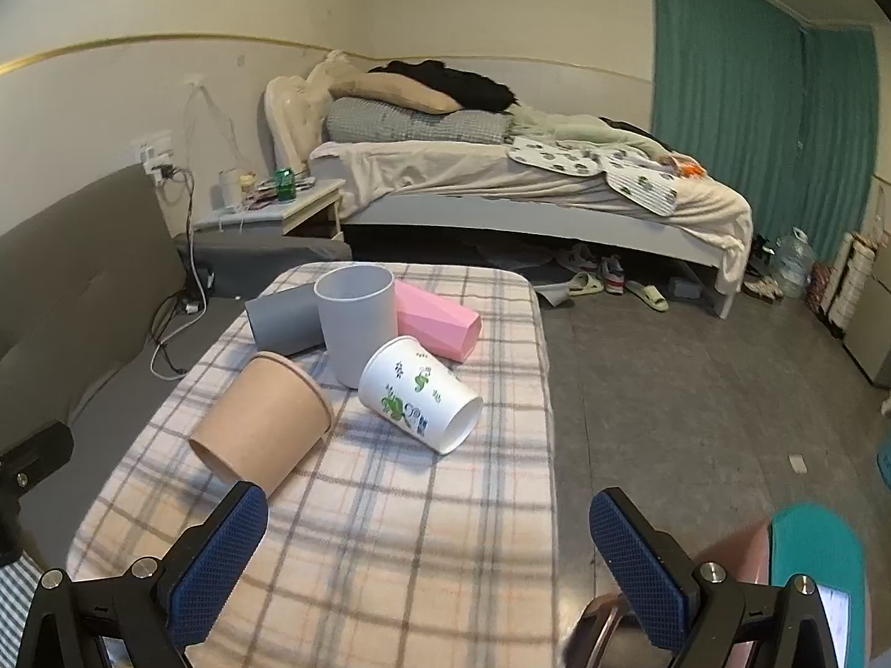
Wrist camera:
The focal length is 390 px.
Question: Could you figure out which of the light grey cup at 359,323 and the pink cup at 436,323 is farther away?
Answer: pink cup

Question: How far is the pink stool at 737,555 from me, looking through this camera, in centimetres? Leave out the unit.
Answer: 27.2

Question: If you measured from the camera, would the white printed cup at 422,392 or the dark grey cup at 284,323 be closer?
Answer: white printed cup

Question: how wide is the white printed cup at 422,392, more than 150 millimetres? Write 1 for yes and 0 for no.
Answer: 0

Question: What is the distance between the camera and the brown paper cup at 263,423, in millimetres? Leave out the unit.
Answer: 245

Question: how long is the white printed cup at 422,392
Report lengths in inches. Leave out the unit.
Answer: 4.0

